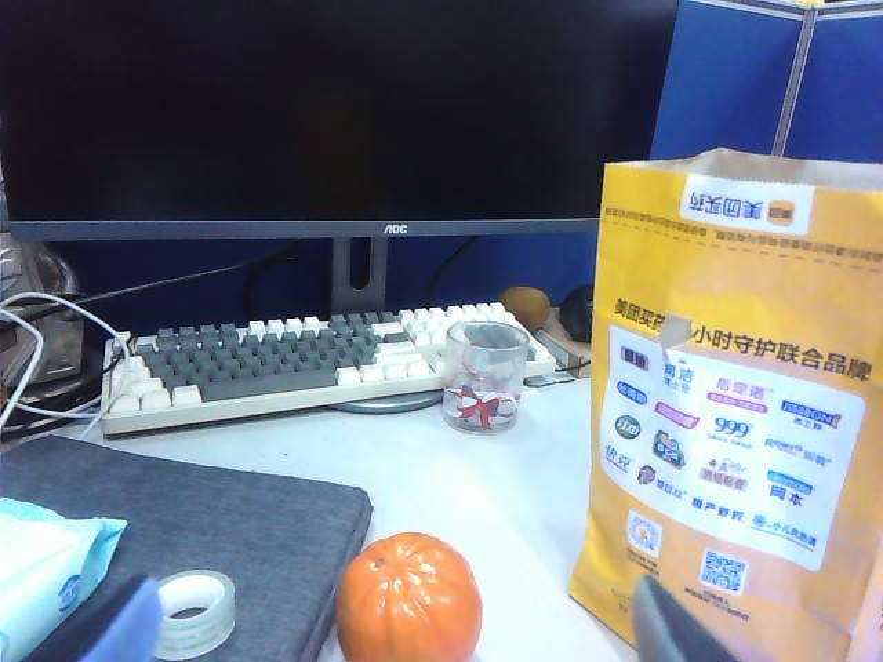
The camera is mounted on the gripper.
To center the gripper on the bag @ <740, 413>, go left or right?
=> Right.
Is the orange @ <407, 602> positioned less than 400 mm from the arm's fingertips? Yes or no?
=> Yes.
Tell me the along-axis distance from the gripper's tips to the bag @ <740, 413>. (in millimeters)
=> 158 mm.
